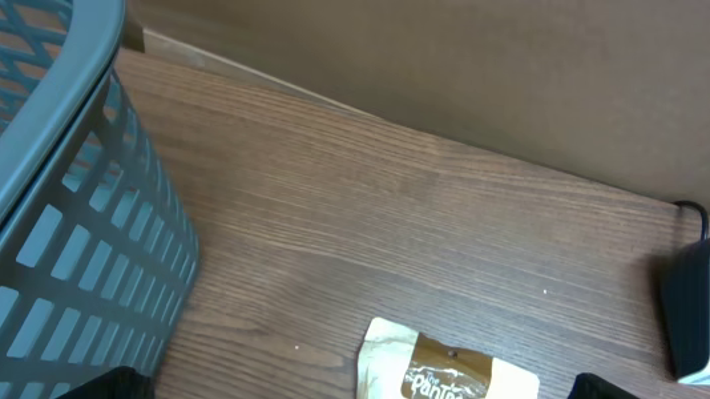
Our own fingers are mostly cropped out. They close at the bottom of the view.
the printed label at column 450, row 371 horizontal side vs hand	right
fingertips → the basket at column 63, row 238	16.0cm
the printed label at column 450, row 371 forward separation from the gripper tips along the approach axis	20.7cm
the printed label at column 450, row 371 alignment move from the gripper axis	8.0cm right, 18.7cm down
